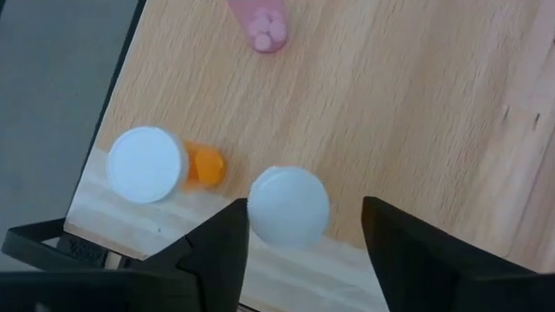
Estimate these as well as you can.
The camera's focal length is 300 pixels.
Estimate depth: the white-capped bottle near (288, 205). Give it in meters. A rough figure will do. around 0.09 m
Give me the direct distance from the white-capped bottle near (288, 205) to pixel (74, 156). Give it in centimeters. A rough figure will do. around 128 cm
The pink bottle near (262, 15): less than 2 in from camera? no
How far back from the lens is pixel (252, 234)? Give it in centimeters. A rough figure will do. around 15 cm
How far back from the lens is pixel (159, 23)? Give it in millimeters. around 166 mm
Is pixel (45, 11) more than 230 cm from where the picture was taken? no
